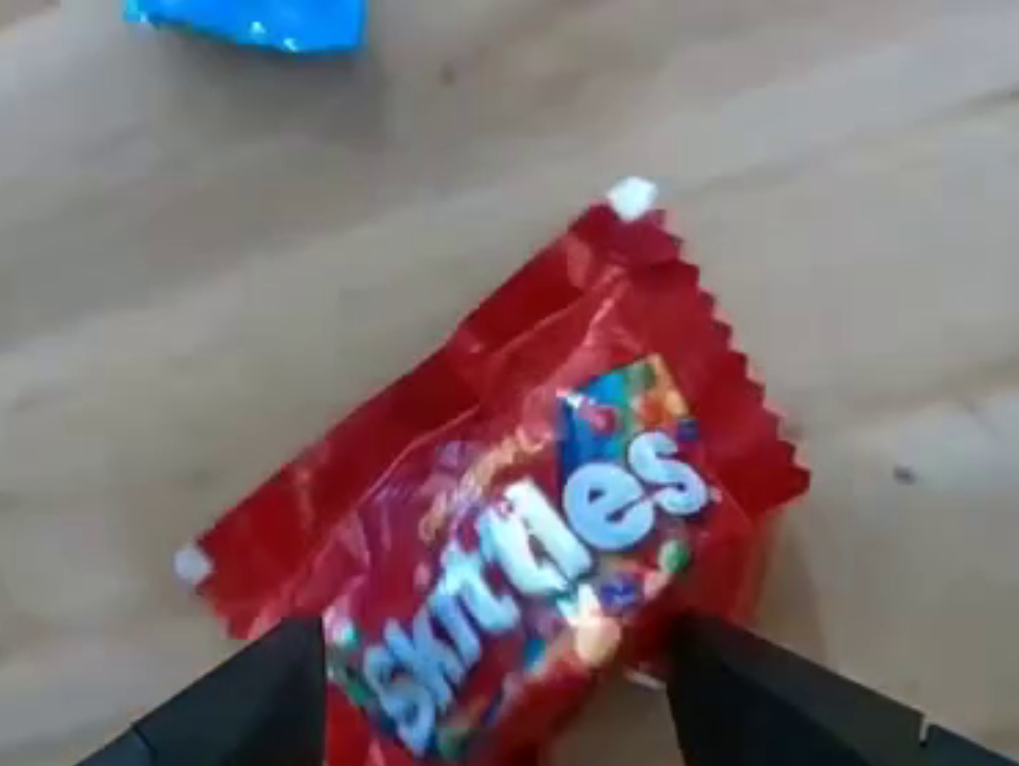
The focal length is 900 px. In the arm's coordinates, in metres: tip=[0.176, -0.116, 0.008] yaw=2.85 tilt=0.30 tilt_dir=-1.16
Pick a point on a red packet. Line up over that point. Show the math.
Red packet: pixel (356, 662)
Where the gripper would land: (515, 650)
Gap right in the image ≈ -0.020 m
Gap up in the image ≈ -0.003 m
Image right, in the arm's axes = (cos(yaw), sin(yaw)) = (cos(2.85), sin(2.85)) = (-0.958, 0.287)
Image up, in the arm's axes = (-sin(yaw), cos(yaw)) = (-0.287, -0.958)
Move = gap right · image right + gap up · image up = -0.020 · (-0.958, 0.287) + (-0.003) · (-0.287, -0.958) = (0.020, -0.003) m
Target = tip + move = (0.176, -0.116) + (0.020, -0.003) = (0.196, -0.119) m
Distance to move = √(0.020² + (-0.003)²) = 0.02022 m
Lined up before the move (within 0.02 m)? 0.02022 ≥ 0.02, so no
